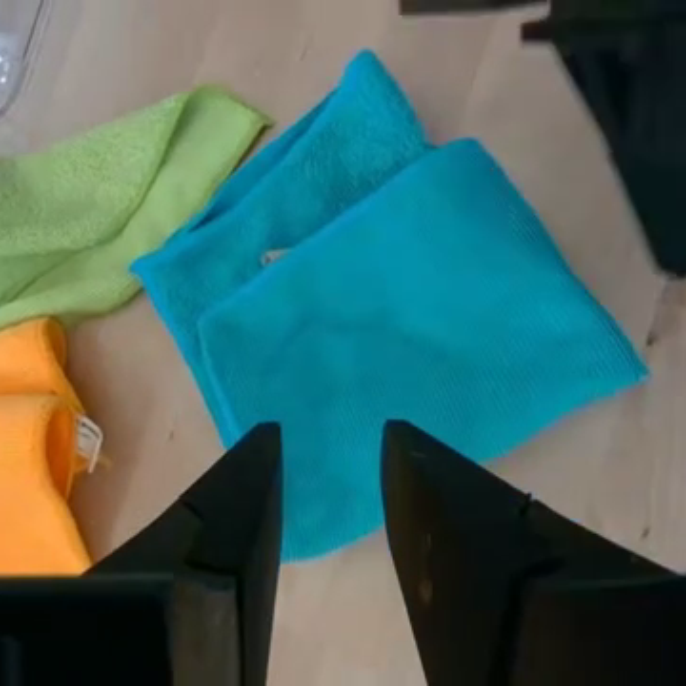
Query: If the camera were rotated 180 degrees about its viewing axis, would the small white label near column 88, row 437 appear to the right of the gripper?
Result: yes
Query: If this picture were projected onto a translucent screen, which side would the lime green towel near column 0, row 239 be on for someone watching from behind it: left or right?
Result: right
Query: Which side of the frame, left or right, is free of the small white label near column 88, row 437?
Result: right
